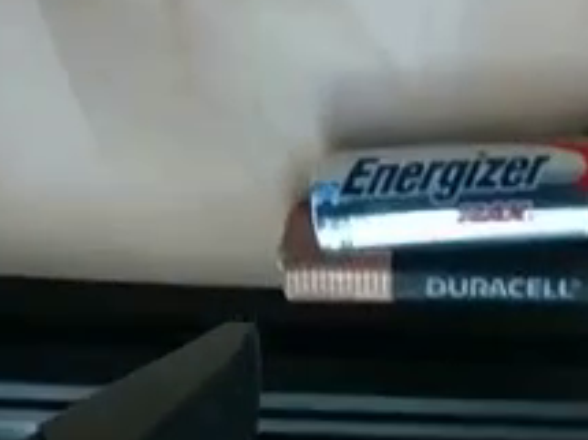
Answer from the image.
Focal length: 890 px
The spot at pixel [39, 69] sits 11.8 cm from the camera.
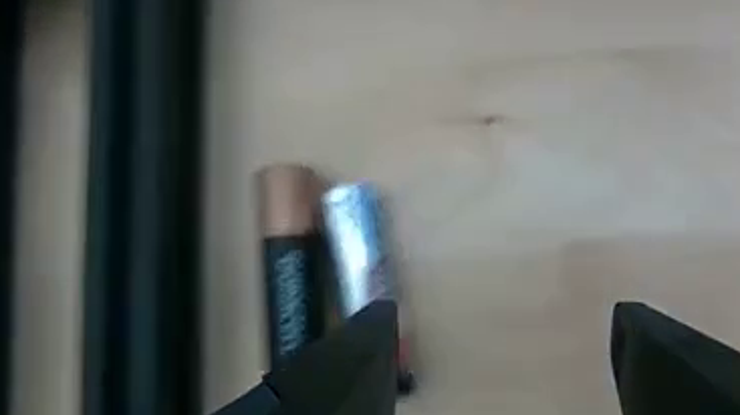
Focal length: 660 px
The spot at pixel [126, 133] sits 16.6 cm from the camera.
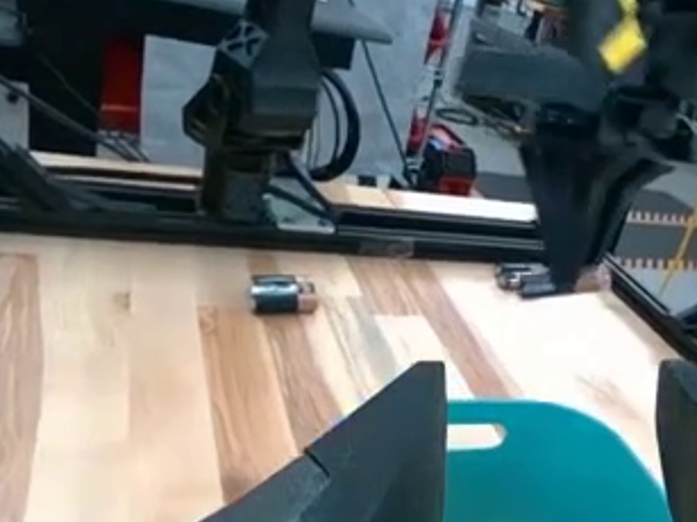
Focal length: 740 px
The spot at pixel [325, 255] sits 66.9 cm from the camera.
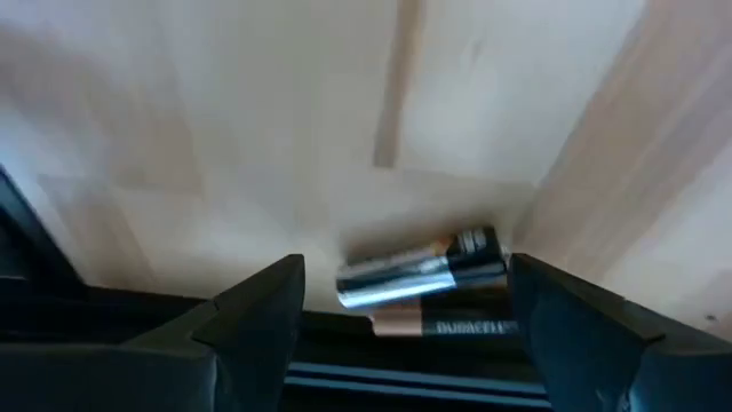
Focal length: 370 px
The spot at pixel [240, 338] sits 6.9 cm from the camera.
